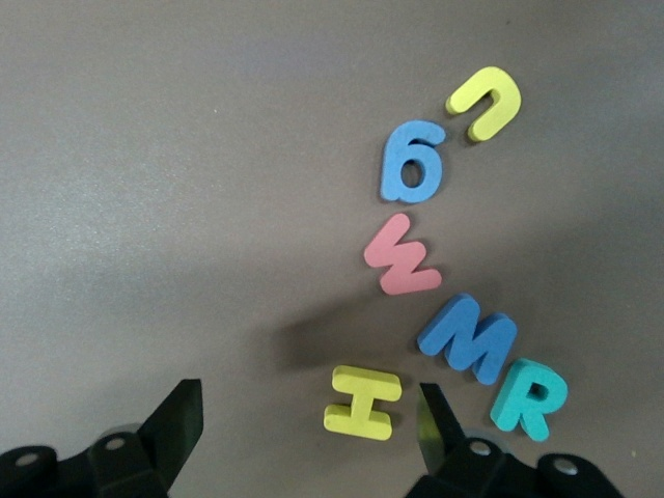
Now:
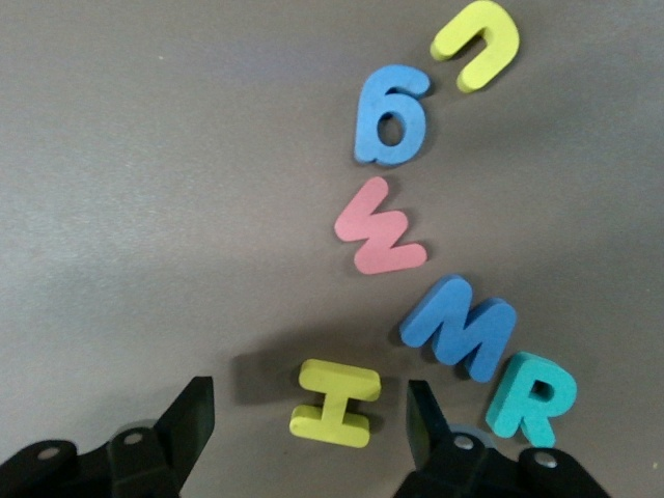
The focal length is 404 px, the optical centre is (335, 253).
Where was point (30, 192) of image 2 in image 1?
[101, 224]
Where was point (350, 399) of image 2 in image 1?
[375, 400]
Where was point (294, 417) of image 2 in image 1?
[327, 415]
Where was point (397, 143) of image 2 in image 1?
[418, 185]
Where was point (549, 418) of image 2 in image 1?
[544, 414]
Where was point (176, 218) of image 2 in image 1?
[227, 246]
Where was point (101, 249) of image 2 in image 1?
[161, 272]
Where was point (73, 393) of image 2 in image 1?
[135, 395]
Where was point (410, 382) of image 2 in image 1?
[424, 385]
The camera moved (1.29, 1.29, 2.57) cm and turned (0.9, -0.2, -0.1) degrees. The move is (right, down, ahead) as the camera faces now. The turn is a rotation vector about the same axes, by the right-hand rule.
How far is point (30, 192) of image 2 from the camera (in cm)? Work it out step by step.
Same point in image 1: (101, 224)
Lens distortion: small
Without the rotation = (101, 224) rotated by (-0.9, 0.2, 0.1) degrees = (103, 230)
Parallax in x = 103 - 30 = 73 px
Pixels from centre = 103 - 335 = -232 px
Depth = (focal length × move right - pixels from centre × move ahead) / parallax = (404 × 1.29 - (-232) × 2.57) / 73 = (521.16 - (-596.24)) / 73 = 1117.4 / 73 = 15.3 cm
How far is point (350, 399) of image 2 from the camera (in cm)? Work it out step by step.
Same point in image 1: (375, 400)
Lens distortion: small
Without the rotation = (375, 400) rotated by (-0.9, 0.2, 0.1) degrees = (376, 407)
Parallax in x = 376 - 350 = 26 px
Pixels from centre = 376 - 335 = 41 px
Depth = (focal length × move right - pixels from centre × move ahead) / parallax = (404 × 1.29 - 41 × 2.57) / 26 = (521.16 - 105.37) / 26 = 415.79 / 26 = 16.0 cm
